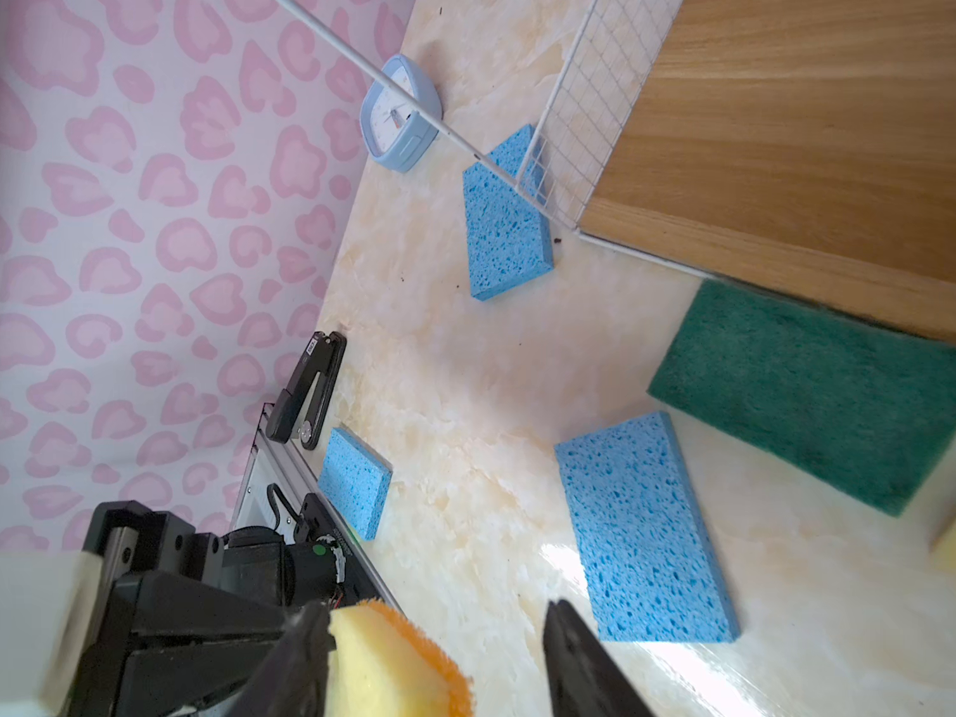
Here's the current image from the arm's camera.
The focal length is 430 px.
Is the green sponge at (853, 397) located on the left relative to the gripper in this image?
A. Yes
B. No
B. No
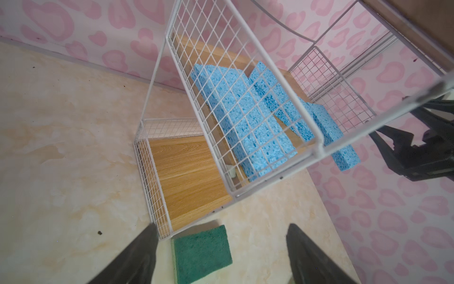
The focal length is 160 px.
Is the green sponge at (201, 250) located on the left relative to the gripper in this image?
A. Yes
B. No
A. Yes
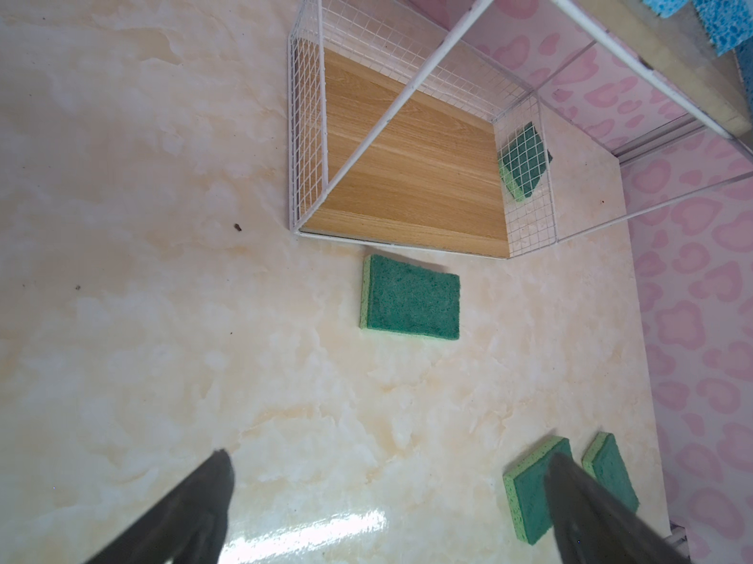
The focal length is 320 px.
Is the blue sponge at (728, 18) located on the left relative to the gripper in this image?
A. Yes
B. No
B. No
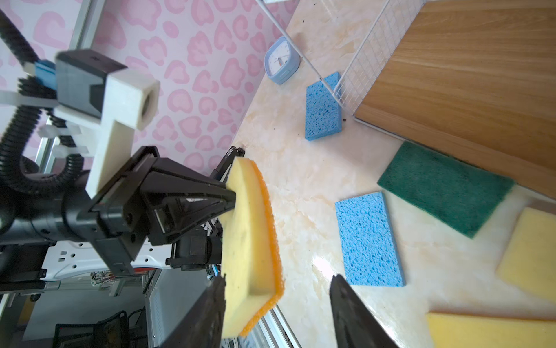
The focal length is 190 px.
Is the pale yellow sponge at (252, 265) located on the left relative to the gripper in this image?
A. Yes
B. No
A. Yes
